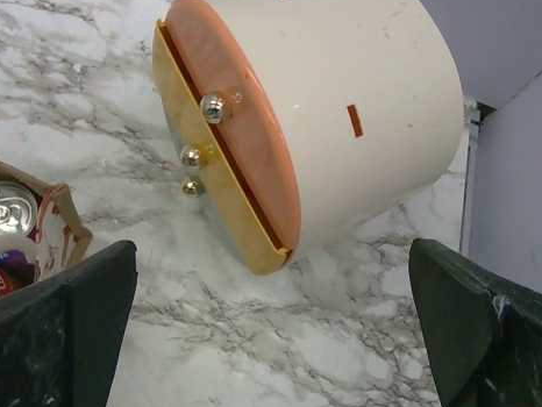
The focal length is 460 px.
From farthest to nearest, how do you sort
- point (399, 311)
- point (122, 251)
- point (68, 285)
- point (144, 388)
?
point (399, 311) > point (144, 388) > point (122, 251) > point (68, 285)

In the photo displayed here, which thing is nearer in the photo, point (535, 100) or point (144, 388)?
point (144, 388)

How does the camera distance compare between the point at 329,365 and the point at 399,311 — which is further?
the point at 399,311

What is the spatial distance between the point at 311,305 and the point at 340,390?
92 mm

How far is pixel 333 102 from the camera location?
0.300 m

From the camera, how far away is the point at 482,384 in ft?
0.308

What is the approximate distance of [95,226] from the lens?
0.483 metres

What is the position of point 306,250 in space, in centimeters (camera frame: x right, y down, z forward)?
(2.8, 3.7, 36.0)

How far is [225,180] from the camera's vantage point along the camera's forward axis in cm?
36.4

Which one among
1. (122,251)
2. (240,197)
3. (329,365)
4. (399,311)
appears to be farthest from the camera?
(399,311)

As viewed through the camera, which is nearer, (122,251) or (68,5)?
(122,251)

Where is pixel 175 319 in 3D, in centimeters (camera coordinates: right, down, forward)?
(-9.6, 11.6, 47.0)

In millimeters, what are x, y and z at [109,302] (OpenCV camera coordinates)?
(-44, 27, 128)

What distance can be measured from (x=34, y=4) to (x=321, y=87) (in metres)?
0.438

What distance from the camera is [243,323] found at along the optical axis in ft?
1.586

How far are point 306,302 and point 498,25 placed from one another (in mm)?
417

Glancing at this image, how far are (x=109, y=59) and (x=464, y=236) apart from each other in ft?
1.650

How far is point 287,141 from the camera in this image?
0.286 m

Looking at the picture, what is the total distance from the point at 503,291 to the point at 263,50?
0.775 feet

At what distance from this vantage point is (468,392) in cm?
10.2

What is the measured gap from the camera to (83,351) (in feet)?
0.365

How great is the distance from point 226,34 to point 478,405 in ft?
0.854

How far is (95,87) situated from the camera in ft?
1.752
